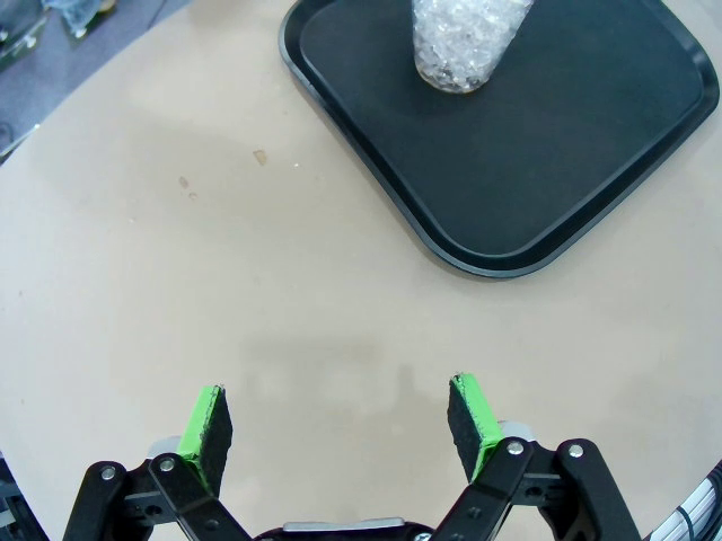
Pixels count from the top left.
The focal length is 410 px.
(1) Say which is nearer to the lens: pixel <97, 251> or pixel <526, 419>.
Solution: Pixel <526, 419>.
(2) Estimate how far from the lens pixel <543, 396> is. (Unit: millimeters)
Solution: 233mm from the camera.
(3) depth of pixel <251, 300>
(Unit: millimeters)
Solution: Close to 255mm.
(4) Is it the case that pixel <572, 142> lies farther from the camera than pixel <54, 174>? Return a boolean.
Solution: false
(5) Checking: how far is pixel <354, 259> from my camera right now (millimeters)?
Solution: That's 253mm.
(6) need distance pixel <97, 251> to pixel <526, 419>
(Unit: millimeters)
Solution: About 324mm.
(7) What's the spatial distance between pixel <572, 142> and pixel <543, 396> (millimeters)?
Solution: 170mm
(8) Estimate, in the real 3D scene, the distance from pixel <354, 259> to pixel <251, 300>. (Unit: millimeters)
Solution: Somewhere around 71mm.
